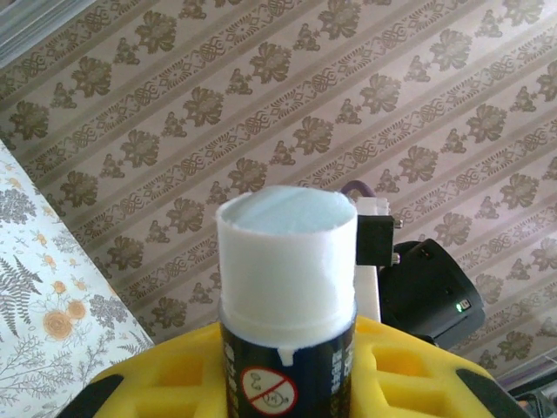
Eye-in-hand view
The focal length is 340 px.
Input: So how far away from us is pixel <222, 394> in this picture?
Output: roughly 6.0 cm
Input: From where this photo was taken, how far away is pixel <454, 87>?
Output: roughly 57.8 cm
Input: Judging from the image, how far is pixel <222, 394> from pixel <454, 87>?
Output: roughly 65.0 cm
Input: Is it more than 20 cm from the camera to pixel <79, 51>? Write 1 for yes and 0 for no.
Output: 1
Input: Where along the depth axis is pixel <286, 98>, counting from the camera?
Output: roughly 58.1 cm
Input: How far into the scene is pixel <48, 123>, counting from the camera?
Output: roughly 58.7 cm
